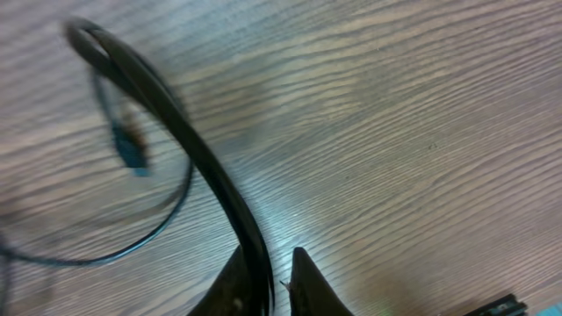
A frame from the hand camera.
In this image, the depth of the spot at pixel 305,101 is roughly 9 inches.
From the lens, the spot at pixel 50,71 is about 7 inches away.
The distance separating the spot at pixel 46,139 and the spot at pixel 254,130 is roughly 6 inches.
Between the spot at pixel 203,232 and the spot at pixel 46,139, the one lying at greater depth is the spot at pixel 203,232.
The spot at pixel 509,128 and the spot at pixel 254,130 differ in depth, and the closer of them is the spot at pixel 254,130.
